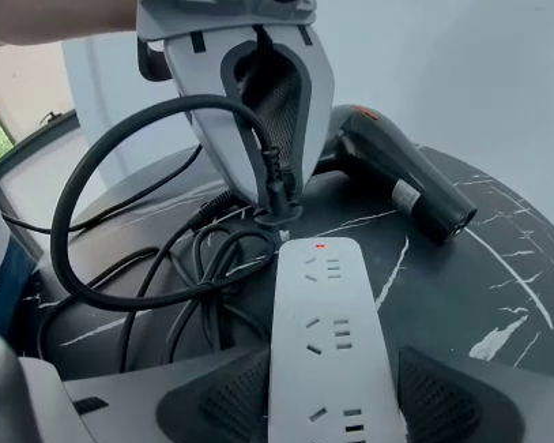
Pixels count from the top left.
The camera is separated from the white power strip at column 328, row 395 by 6.4 cm.
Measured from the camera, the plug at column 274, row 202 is 12.2 cm away.
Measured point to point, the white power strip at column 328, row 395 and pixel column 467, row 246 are 18.9 cm apart.
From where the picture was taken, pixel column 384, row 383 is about 7.0 cm away.
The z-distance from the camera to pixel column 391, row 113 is 47.2 cm.
